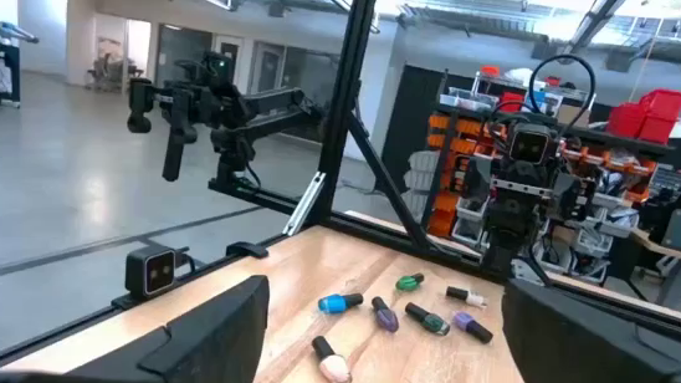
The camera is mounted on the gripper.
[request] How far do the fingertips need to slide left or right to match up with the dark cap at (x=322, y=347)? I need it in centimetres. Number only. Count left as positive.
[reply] +3.2
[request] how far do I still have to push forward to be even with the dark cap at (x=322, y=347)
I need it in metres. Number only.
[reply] 0.240
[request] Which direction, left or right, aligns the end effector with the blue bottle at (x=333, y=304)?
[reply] left
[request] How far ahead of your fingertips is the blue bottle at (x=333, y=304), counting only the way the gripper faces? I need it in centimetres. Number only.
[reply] 33.1
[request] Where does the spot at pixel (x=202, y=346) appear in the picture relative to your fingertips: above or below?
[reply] below
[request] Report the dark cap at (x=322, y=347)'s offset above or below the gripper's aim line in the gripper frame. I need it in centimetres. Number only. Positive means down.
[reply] +20.6
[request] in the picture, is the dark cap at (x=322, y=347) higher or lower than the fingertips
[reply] lower
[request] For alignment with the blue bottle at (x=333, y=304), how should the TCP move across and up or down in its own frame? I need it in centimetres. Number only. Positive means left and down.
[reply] (+2.3, +21.2)
